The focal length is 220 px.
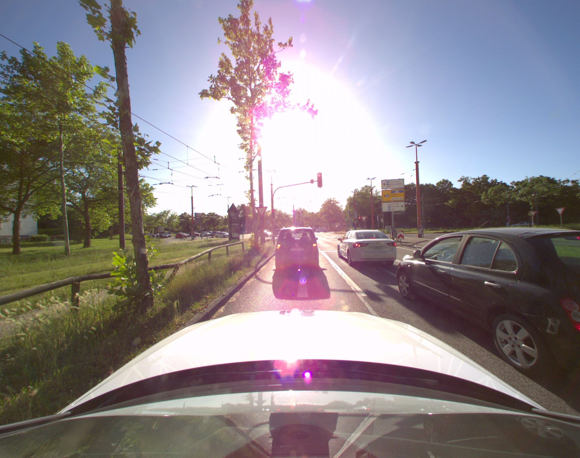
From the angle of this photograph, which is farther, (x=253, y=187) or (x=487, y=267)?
(x=253, y=187)

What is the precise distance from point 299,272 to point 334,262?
248 cm

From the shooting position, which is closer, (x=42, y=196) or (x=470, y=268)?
(x=470, y=268)

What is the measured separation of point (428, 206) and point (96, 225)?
71.8 metres

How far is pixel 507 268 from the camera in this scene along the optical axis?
258cm

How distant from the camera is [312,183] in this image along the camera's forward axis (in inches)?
679

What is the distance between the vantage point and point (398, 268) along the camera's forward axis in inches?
200

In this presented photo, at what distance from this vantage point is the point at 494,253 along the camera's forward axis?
3.07 metres

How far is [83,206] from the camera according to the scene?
28.8 m

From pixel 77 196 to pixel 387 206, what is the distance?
37.7 meters

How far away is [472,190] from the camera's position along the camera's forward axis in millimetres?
60972

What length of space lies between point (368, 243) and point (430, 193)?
63.3 m

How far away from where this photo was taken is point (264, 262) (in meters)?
9.56

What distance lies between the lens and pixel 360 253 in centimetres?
819

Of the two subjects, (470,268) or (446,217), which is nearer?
(470,268)

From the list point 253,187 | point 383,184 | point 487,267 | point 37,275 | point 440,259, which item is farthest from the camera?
point 383,184

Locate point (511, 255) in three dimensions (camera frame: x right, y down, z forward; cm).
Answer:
(261, 33, 260)

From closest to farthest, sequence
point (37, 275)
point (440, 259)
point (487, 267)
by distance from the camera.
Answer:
point (487, 267)
point (440, 259)
point (37, 275)

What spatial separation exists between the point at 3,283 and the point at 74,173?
90.6 feet

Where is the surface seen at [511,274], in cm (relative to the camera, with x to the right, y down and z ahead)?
(248, 53, 247)

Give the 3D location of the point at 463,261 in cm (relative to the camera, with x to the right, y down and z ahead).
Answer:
(265, 52, 339)

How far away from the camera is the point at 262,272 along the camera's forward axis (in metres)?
7.80

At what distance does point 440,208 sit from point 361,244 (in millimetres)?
63000
